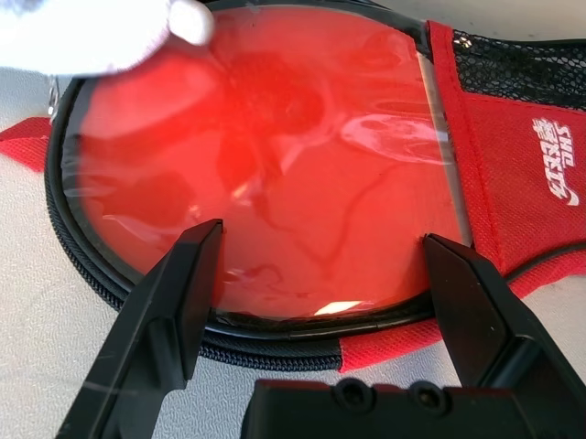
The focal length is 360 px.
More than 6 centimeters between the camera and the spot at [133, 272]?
yes
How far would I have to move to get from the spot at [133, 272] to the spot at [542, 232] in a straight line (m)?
About 0.154 meters apart.
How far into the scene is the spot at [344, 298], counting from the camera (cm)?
I'd estimate 12.8 centimeters.
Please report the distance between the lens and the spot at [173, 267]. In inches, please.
3.7 inches, roughly.
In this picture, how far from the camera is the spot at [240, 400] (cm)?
About 12.7 centimeters.
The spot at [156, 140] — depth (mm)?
Maybe 150 millimeters.
